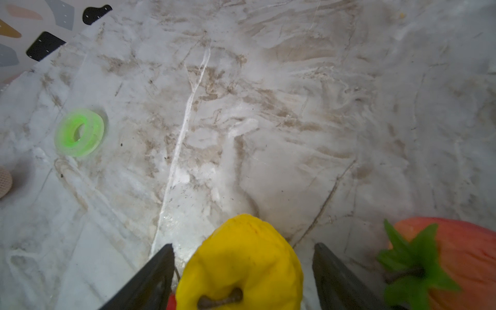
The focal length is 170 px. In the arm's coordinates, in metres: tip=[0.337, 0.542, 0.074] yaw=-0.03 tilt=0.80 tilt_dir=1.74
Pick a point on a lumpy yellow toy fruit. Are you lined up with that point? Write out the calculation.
Lumpy yellow toy fruit: pixel (241, 262)
Going straight down, the gripper lands at: (242, 252)
Gap right in the picture: about 0.001 m
Gap up in the picture: about -0.003 m
Picture right, in the arm's axes = (cos(yaw), sin(yaw)) = (cos(-0.03), sin(-0.03)) = (1.000, -0.030)
Picture up, in the arm's axes = (-sin(yaw), cos(yaw)) = (0.030, 1.000)
Move = gap right * picture right + gap up * picture up = 0.001 * (1.000, -0.030) + (-0.003) * (0.030, 1.000) = (0.001, -0.003) m
Target = tip + move = (0.337, 0.542) + (0.001, -0.003) = (0.338, 0.539) m
Distance to move = sqrt(0.001^2 + (-0.003)^2) = 0.003 m
Lined up (within 0.02 m)? 0.003 < 0.02, so yes
